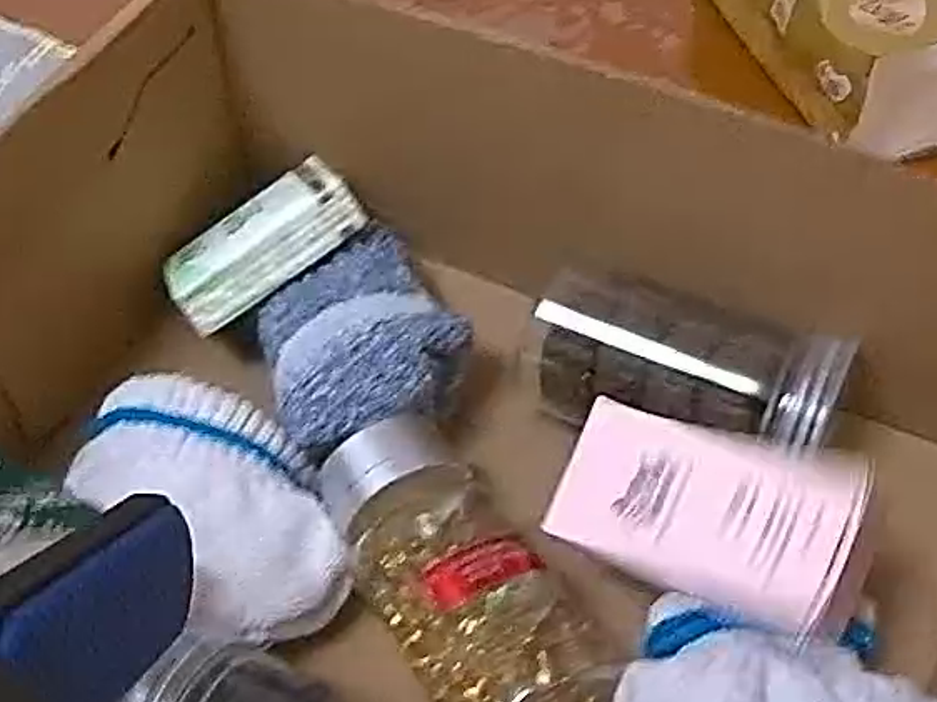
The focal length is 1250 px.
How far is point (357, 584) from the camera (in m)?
0.31
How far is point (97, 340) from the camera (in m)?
0.37
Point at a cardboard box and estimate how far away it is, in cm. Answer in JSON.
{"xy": [521, 164], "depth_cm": 36.2}
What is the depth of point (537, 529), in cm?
35.1
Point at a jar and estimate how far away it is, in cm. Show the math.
Location: (641, 345)
Opposite edges: (528, 344), (849, 373)
Size in the image = sqrt((849 - 528)^2 + (373 - 344)^2) = 322 px
Real size: about 9.1 cm
Distance from the camera = focal length * real size / size in the image = 1250 * 9.1 / 322 = 35.3 cm
